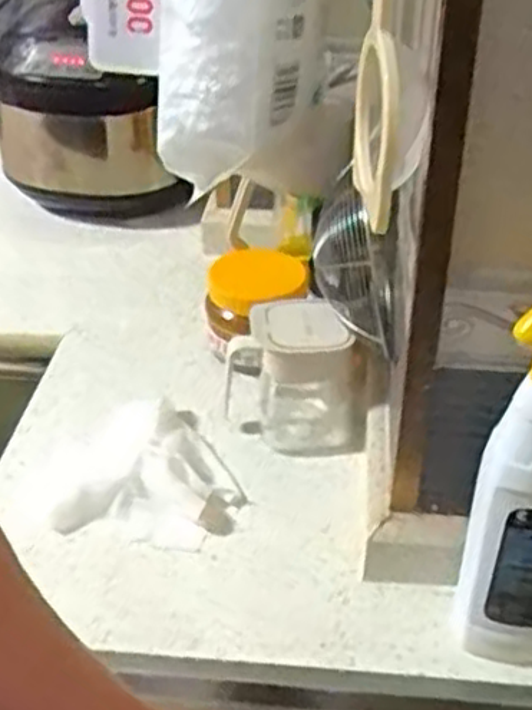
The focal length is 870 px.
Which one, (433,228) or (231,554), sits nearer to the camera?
(433,228)

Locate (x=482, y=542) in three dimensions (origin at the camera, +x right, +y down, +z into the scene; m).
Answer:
(0.127, 0.110, 0.515)

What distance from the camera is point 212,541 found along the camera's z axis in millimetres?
634

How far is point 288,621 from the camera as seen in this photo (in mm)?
581

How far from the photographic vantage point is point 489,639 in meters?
0.551

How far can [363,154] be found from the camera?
509 millimetres

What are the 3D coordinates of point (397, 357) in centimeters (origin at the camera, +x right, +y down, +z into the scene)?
(9.6, 0.2, 63.3)

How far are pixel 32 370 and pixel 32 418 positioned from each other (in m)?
0.141

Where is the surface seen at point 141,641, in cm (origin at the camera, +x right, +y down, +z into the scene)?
(-7.8, 18.0, 56.3)

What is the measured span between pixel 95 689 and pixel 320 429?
348 millimetres

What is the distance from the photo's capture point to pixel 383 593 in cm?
60.2

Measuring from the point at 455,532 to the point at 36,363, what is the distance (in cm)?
46.3

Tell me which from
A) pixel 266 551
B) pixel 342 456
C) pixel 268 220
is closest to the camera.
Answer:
pixel 266 551

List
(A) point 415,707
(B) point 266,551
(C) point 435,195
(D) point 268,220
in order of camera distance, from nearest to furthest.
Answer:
(C) point 435,195 < (A) point 415,707 < (B) point 266,551 < (D) point 268,220

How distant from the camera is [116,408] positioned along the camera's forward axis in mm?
756

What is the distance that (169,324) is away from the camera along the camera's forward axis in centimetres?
83.6

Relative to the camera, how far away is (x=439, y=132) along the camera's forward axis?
43.5cm

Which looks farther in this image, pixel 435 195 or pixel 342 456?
pixel 342 456

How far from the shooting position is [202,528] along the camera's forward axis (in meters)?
0.640

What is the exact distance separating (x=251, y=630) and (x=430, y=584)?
12.8cm

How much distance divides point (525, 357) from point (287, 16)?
0.285 metres

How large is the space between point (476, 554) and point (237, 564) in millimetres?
176

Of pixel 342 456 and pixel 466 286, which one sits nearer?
pixel 466 286
